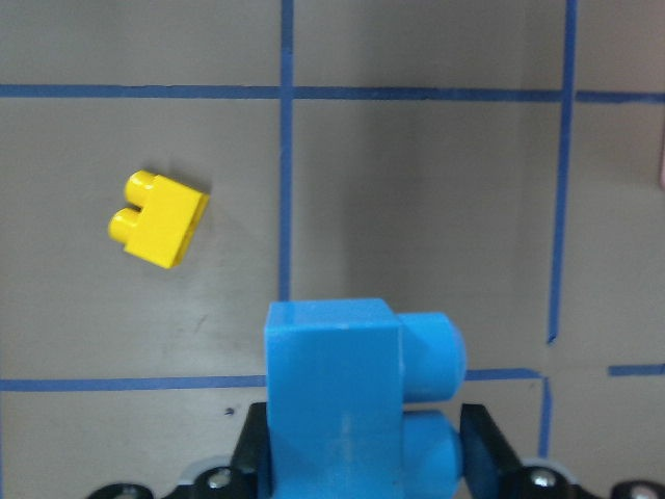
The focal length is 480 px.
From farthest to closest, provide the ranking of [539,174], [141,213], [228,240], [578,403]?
[578,403] → [539,174] → [228,240] → [141,213]

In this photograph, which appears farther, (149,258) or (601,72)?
(601,72)

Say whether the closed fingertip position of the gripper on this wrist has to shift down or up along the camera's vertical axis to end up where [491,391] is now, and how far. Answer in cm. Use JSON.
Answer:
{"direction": "down", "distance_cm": 7.5}

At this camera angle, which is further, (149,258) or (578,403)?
(578,403)

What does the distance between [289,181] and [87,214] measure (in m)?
0.17

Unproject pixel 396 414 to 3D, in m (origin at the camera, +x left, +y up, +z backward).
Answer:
(-0.017, -0.045, -0.132)

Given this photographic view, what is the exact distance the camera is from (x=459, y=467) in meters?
0.14

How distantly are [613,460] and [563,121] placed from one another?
0.34 metres

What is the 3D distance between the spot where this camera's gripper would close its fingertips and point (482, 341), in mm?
317

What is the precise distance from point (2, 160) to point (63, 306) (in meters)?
0.13

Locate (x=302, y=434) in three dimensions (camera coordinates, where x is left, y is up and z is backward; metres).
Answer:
(0.009, -0.050, -0.131)

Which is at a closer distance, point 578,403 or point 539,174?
point 539,174

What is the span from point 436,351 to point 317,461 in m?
0.04

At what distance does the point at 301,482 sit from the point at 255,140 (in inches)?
12.73

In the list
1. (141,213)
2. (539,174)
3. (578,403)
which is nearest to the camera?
(141,213)

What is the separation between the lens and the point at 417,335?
0.467 ft

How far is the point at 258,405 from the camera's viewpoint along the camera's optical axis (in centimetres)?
15.0

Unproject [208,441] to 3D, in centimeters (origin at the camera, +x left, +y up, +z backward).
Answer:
(11.2, -16.7, -42.4)

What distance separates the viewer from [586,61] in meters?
0.43

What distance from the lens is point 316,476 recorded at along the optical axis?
132 millimetres

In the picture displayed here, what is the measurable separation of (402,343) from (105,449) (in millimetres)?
375

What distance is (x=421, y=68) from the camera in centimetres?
42.1

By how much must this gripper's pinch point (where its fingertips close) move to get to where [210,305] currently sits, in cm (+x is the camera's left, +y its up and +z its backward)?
(12.0, 1.1, -25.5)

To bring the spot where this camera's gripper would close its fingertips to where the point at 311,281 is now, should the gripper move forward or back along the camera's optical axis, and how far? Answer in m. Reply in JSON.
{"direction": "forward", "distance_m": 0.265}

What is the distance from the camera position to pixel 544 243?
44.7 centimetres

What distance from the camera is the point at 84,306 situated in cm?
40.1

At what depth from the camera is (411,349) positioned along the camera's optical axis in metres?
0.14
